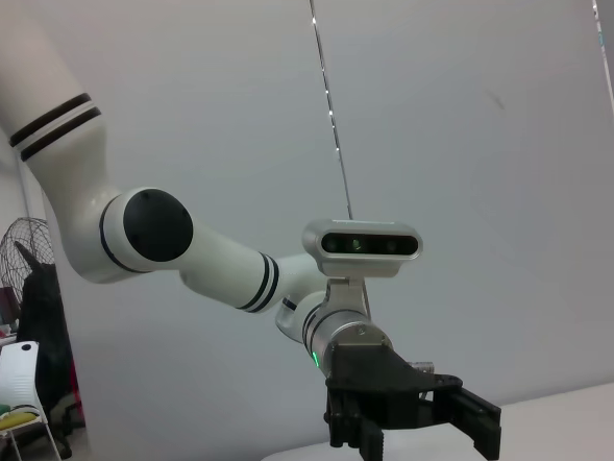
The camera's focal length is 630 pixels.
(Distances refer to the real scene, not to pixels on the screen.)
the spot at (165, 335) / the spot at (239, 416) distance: 6.1 in
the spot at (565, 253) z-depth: 36.4 in
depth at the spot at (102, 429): 35.0 in
